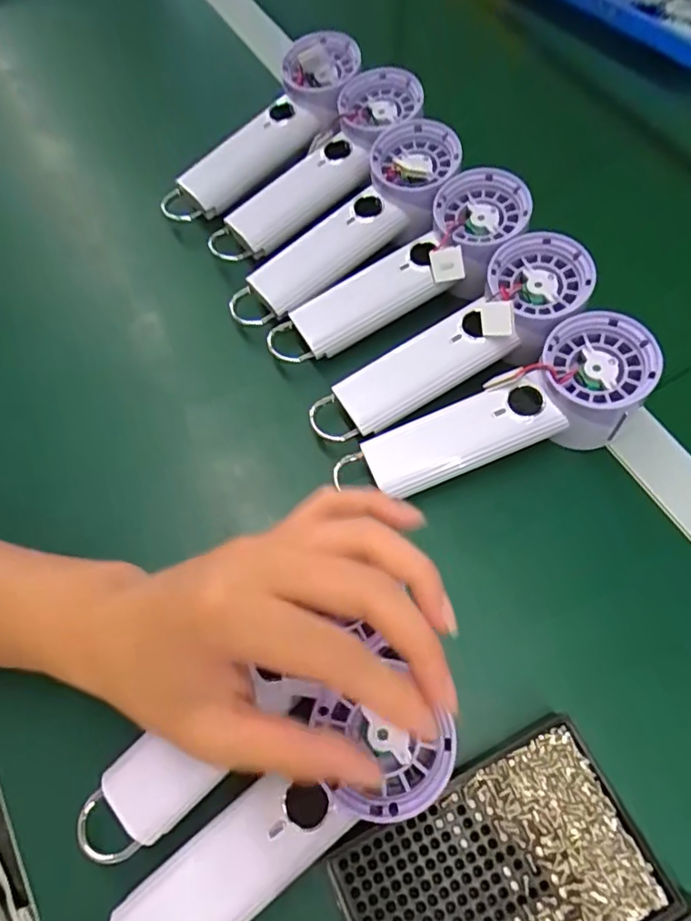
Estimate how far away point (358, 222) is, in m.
0.394
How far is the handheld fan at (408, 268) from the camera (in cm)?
38.9
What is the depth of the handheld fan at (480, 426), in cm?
34.6
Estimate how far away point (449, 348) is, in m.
0.338
